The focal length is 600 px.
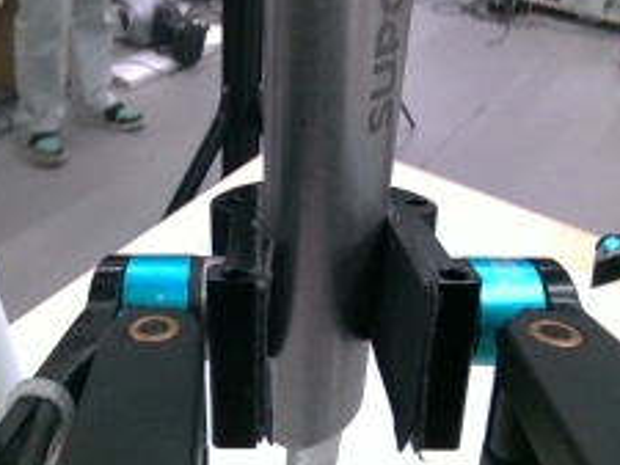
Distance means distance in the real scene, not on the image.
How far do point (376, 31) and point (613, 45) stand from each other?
3.414m

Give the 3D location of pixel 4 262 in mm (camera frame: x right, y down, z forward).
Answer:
(-749, 75, 1403)

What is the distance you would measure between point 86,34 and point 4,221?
648mm

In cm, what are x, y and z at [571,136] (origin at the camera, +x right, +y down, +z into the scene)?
(93.9, -35.1, 222.5)

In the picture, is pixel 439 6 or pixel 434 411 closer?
pixel 434 411

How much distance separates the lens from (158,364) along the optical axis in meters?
0.064

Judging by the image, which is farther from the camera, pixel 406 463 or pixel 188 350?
pixel 406 463

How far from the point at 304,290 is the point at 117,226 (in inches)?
60.98

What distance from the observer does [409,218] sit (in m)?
0.095

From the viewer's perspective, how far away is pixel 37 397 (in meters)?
0.065

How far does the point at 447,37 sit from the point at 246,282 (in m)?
3.091

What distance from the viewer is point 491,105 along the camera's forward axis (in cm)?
236.2

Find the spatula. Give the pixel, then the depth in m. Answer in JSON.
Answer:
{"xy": [323, 152], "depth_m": 0.081}

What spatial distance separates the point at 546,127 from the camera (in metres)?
2.261

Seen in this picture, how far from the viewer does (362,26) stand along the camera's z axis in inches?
2.93

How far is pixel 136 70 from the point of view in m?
2.233

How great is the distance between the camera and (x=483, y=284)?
0.084m

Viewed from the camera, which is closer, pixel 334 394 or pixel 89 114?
pixel 334 394
